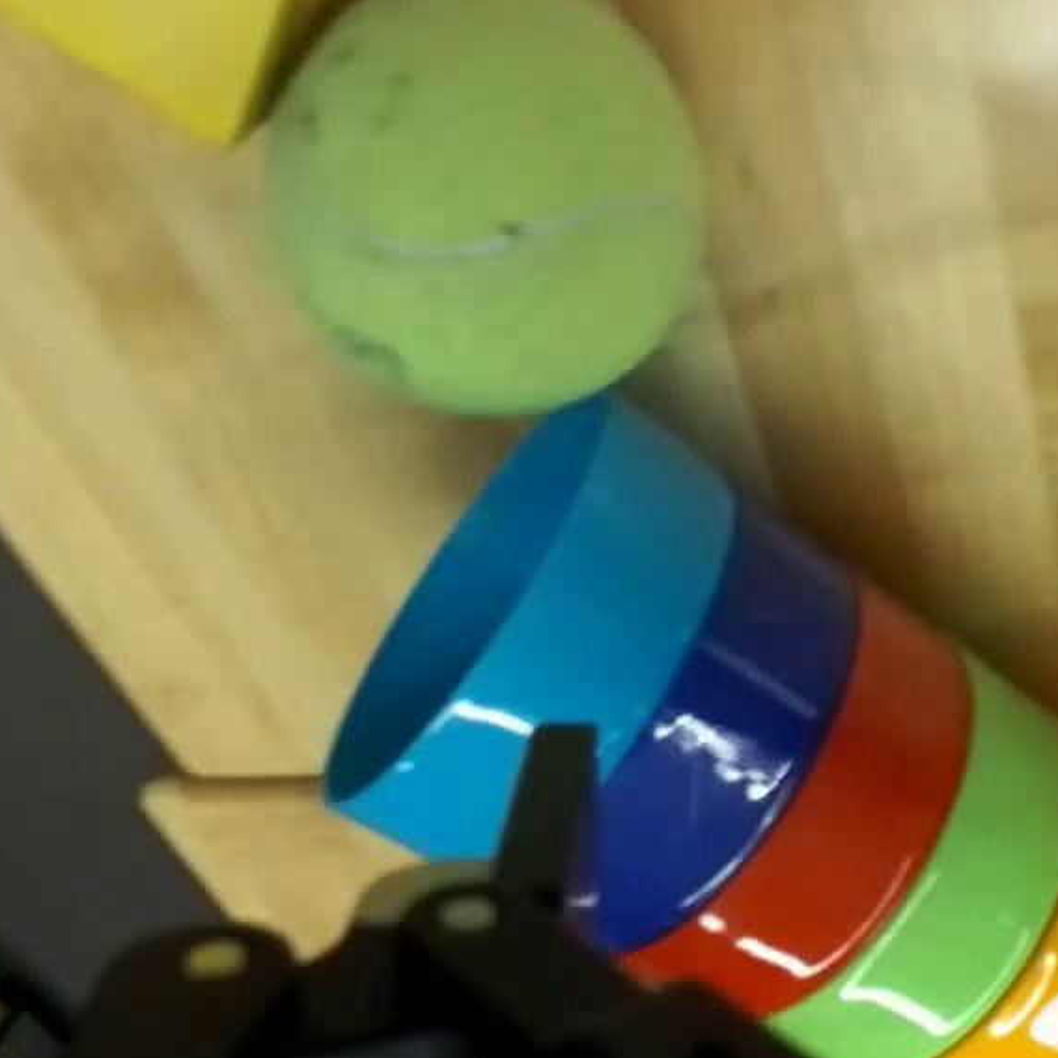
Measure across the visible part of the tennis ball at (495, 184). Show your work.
Real size ≈ 5.9 cm
Edges: (338, 342), (641, 39)
Size in pixels = √((641 − 338)² + (342 − 39)²) = 429 px
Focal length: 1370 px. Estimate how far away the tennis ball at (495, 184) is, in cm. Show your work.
Depth = focal length × real size / size in pixels = 1370 × 5.9 / 429 = 18.8 cm
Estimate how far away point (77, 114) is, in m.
0.257
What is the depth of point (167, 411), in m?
0.301
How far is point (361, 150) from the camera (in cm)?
17.5
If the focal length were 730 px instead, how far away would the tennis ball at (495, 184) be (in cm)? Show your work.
Depth = focal length × real size / size in pixels = 730 × 5.9 / 429 = 10.0 cm
